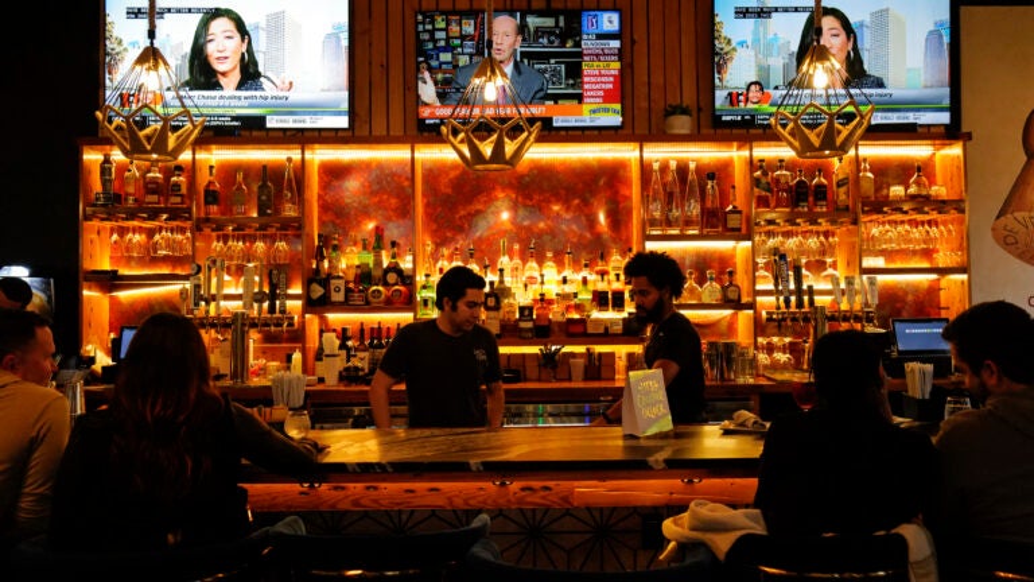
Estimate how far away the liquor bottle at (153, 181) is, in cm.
555.9
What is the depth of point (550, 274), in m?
5.762
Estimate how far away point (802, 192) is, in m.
5.621
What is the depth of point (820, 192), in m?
5.598
